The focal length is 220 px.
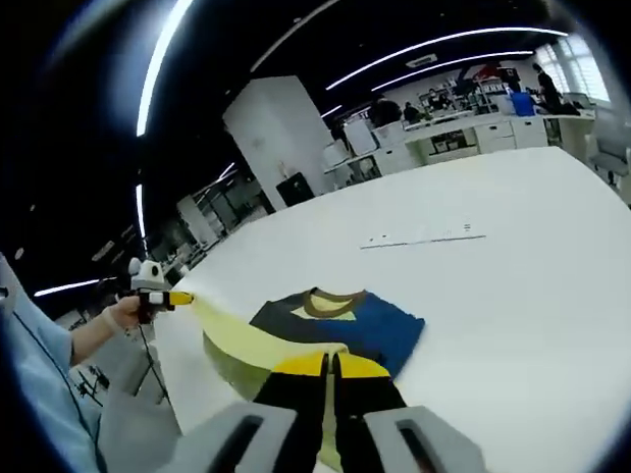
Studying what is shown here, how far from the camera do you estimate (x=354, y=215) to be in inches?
28.52

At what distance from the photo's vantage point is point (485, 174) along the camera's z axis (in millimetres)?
495

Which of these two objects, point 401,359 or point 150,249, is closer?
point 401,359

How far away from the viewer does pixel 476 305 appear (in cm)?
21.2

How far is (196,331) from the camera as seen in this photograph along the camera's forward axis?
1.767 feet

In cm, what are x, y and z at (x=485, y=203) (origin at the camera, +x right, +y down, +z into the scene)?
(39.4, -8.6, 38.3)

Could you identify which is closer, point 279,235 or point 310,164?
point 279,235

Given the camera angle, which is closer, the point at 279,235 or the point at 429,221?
the point at 429,221

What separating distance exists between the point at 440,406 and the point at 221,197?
613.4cm

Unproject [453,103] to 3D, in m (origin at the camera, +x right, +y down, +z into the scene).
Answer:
(3.495, -3.581, 3.964)

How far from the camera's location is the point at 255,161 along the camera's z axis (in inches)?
121.66

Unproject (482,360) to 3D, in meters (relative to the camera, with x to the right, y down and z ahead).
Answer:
(0.178, 0.129, 0.148)

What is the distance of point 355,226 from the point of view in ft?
2.10

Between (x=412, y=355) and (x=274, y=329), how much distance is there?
25.6cm

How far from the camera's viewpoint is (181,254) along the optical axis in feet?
16.52

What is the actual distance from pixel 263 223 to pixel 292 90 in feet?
8.22

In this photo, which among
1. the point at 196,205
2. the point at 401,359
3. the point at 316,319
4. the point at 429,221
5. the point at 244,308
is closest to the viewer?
the point at 401,359

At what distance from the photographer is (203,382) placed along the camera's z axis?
0.32 meters

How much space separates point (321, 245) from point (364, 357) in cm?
42.8

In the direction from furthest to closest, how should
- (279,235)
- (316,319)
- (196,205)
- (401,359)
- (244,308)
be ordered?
1. (196,205)
2. (279,235)
3. (244,308)
4. (316,319)
5. (401,359)

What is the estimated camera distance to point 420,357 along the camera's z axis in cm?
20.1

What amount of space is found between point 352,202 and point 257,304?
56.3cm

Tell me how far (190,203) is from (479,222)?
6.53 m
